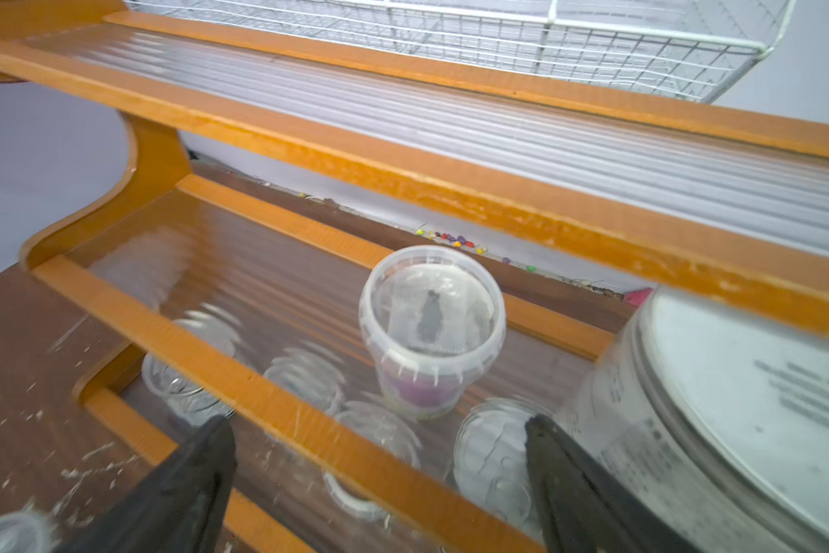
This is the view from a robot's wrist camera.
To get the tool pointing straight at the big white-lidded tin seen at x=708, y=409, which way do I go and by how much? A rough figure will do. 3 in to the right and 0 in up
